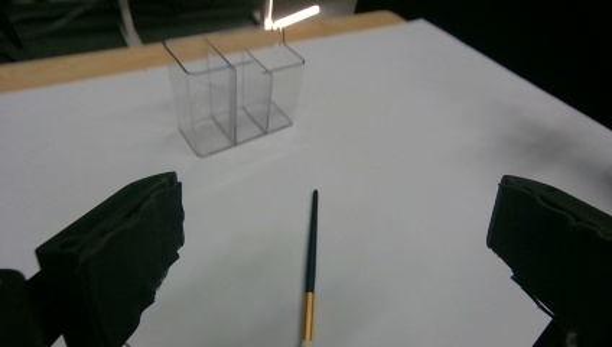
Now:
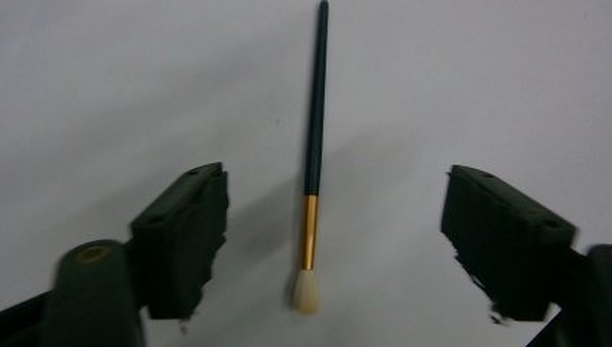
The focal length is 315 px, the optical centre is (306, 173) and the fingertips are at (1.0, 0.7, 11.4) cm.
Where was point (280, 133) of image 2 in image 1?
[290, 260]
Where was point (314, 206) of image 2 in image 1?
[311, 300]
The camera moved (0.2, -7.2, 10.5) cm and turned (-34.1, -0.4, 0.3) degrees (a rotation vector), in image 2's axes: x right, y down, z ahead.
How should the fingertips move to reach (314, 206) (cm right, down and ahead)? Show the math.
Same point in image 1: (311, 300)
Lens distortion: small
With the camera's turn undone = (311, 300) rotated by (34.1, 0.4, -0.3) degrees = (313, 105)
Parallax in y = 105 − 206 = -101 px
Pixels from centre = 105 − 173 = -68 px
Depth = (focal length × move down − pixels from centre × move ahead) / parallax = (315 × (-7.2) − (-68) × 10.5) / (-101) = (-2268 − (-714)) / (-101) = -1554 / (-101) = 15.4 cm
Right of the camera = (x − centre x) × depth / focal length = (314 − 306) × 15.4 / 315 = 0.4 cm
Down from the camera = (y − centre y) × depth / focal length = (206 − 173) × 15.4 / 315 = 1.6 cm
Offset = (right, down, depth) − fingertips = (0.4, 1.6, 15.4) − (1.0, 0.7, 11.4) = (-0.6, 0.9, 4.0) cm
Would closing now pinch that exact spot? no
